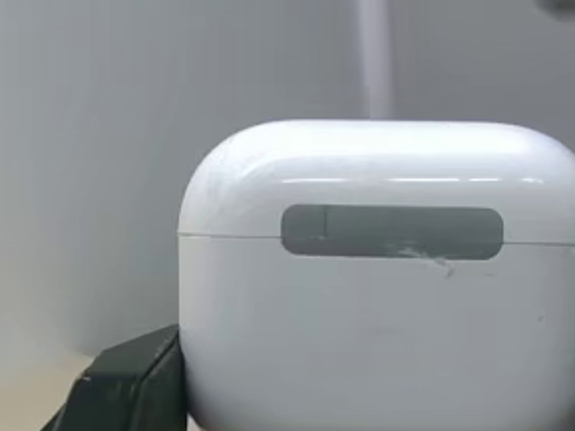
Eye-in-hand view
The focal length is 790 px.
1. In this picture, how far from the camera is the white case at (396, 302)?
3.4 in
2. How far does the spot at (488, 368) lie from the point of view of this shot?
3.3 in
3. How far does the camera sit from the spot at (442, 145)?
3.5 in
4. distance from camera to the spot at (154, 374)?
3.2 in
5. Find the depth of the spot at (295, 342).
3.4 in
6. Find the distance between the spot at (574, 378) and the camera.
3.3 in
7. Distance from camera to the spot at (331, 155): does it exceed 1 in? Reply YES or NO.
YES
8. The spot at (562, 219) — depth?
3.3 in
